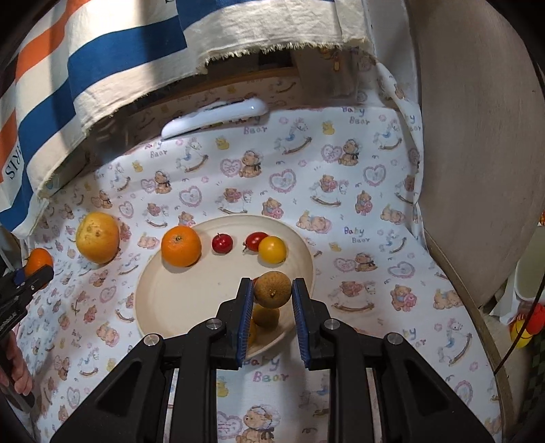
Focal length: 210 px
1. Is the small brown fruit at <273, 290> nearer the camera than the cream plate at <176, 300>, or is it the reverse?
small brown fruit
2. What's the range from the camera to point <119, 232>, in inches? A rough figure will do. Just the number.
11
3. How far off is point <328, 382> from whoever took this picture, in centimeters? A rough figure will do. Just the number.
13
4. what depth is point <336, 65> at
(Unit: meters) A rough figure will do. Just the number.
0.18
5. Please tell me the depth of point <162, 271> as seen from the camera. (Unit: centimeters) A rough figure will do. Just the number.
23
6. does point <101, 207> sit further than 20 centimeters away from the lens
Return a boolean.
True
